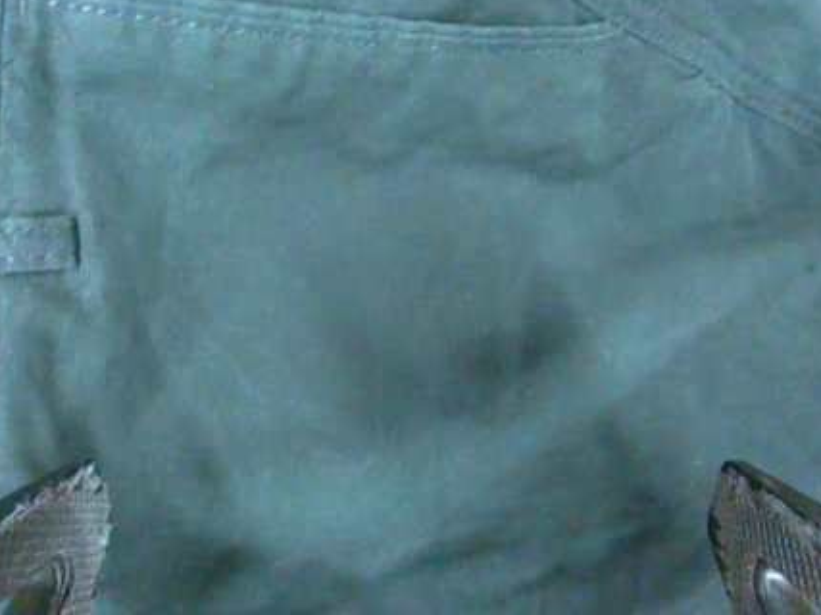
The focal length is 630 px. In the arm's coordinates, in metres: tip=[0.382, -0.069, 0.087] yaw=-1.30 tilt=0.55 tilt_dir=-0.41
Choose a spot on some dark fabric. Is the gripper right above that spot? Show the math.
Dark fabric: at (543, 198)
Where the gripper would land: (298, 377)
Gap right in the image ≈ 0.083 m
Gap up in the image ≈ 0.054 m
Image right, in the arm's axes = (cos(yaw), sin(yaw)) = (cos(-1.30), sin(-1.30)) = (0.267, -0.964)
Image up, in the arm's axes = (-sin(yaw), cos(yaw)) = (0.964, 0.267)
Move = gap right · image right + gap up · image up = 0.083 · (0.267, -0.964) + 0.054 · (0.964, 0.267) = (0.074, -0.066) m
Target = tip + move = (0.382, -0.069) + (0.074, -0.066) = (0.456, -0.135) m
Distance to move = √(0.074² + (-0.066)²) = 0.099 m
Lined up (within 0.02 m)? 0.099 ≥ 0.02, so no
